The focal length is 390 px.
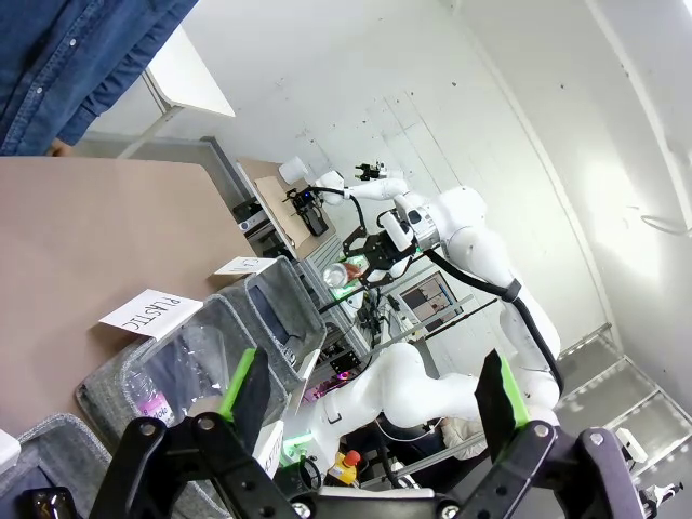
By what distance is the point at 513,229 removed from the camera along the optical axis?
3.156 meters

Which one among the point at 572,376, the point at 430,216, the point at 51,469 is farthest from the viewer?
the point at 572,376

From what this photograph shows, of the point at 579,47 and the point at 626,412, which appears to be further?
the point at 626,412

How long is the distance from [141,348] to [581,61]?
249.1 cm

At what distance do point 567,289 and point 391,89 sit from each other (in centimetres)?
235.4

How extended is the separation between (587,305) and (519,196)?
1.233m

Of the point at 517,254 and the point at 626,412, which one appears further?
the point at 517,254

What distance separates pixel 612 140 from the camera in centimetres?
192.1

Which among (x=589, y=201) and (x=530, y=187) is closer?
(x=589, y=201)

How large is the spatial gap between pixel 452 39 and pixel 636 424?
11.451ft

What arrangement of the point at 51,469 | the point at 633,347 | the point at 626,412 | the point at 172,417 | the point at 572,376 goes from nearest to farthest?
1. the point at 51,469
2. the point at 172,417
3. the point at 626,412
4. the point at 633,347
5. the point at 572,376

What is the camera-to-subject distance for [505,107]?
2.944m

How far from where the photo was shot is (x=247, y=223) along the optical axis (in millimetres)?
1982

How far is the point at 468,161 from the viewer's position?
311.0cm

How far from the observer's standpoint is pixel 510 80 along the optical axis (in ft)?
9.137

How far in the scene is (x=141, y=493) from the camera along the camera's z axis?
0.072 metres

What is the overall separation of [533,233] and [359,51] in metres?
2.173

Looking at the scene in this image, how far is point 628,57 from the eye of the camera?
52.89 inches

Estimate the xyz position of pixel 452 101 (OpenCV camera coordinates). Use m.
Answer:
(0.895, -1.384, 3.025)

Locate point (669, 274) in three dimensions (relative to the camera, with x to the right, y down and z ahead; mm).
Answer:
(2049, 55, 1878)

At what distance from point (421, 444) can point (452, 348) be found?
4.564 ft

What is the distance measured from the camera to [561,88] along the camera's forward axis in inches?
85.25

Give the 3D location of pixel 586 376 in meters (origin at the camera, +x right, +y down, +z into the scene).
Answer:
(2.197, 1.018, 3.019)
